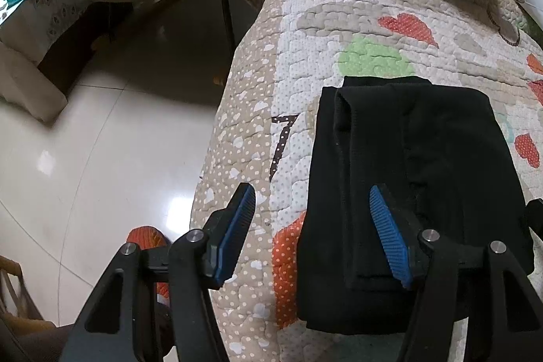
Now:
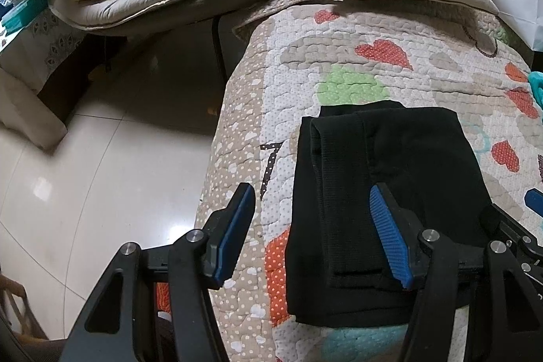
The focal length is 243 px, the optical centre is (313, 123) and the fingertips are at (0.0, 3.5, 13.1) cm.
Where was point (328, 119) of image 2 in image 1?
[358, 90]
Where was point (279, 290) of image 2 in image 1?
[287, 289]
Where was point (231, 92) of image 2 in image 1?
[240, 59]
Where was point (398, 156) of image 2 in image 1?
[434, 139]
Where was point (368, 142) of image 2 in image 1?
[403, 120]
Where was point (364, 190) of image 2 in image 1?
[395, 177]
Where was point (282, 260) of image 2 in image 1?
[292, 253]
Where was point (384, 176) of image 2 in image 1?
[419, 162]
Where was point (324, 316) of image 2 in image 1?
[340, 322]
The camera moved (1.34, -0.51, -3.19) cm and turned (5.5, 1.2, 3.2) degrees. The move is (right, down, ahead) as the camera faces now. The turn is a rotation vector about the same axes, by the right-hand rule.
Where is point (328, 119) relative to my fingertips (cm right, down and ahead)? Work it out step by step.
In image 1: (358, 90)
Lens distortion: small
With the camera's turn undone = (358, 90) rotated by (-5.5, -1.2, -3.2) degrees = (351, 111)
Parallax in x = 351 - 328 = 23 px
Pixels from centre = 351 - 313 = 38 px
Depth = (focal length × move right - pixels from centre × move ahead) / parallax = (243 × 1.34 - 38 × (-3.19)) / 23 = (325.62 - (-121.22)) / 23 = 446.84 / 23 = 19.4 cm
Right of the camera = (x - centre x) × depth / focal length = (328 - 313) × 19.4 / 243 = 1.2 cm
Down from the camera = (y - centre y) × depth / focal length = (119 - 123) × 19.4 / 243 = -0.3 cm
Offset = (right, down, depth) - fingertips = (1.2, -0.3, 19.4) - (0.0, 3.5, 13.1) = (1.2, -3.8, 6.3) cm
Would the fingertips close on that exact spot? no
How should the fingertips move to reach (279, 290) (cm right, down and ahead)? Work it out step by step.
In image 1: (287, 289)
Lens distortion: too large to triangulate
Depth ≈ 16.2 cm
Right of the camera ≈ -2.8 cm
Down from the camera ≈ 13.6 cm
Offset = (right, down, depth) - fingertips = (-2.8, 13.6, 16.2) - (0.0, 3.5, 13.1) = (-2.8, 10.1, 3.1) cm
Would the fingertips close on that exact spot? no
